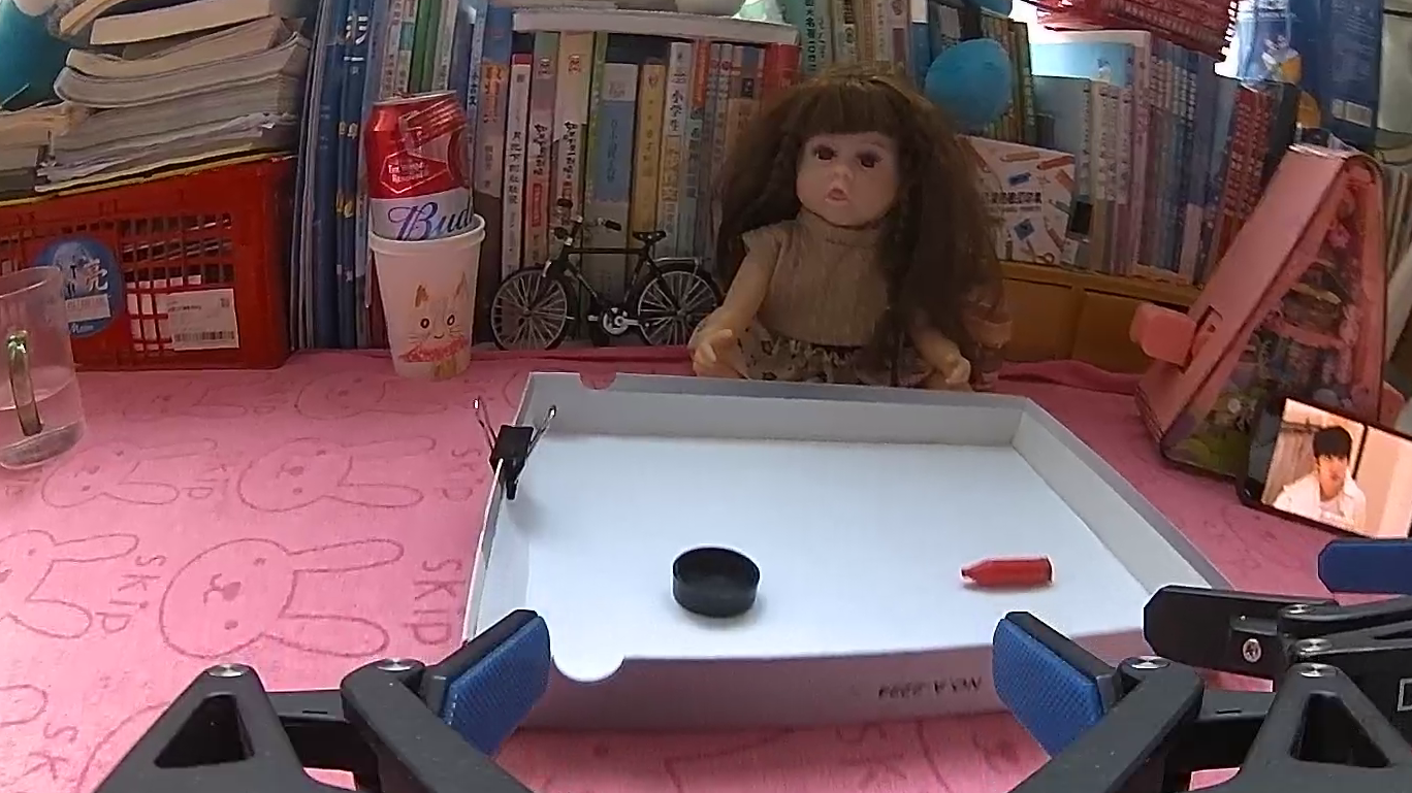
Under the convention that brightness falls off with distance from the lens in a depth image, which object shows up more brightly, the model bicycle or the round black cap at pixel (715, 583)?
The round black cap
Suppose someone insists the round black cap at pixel (715, 583) is not closer to the camera than the model bicycle. Are they wrong or right?
Wrong
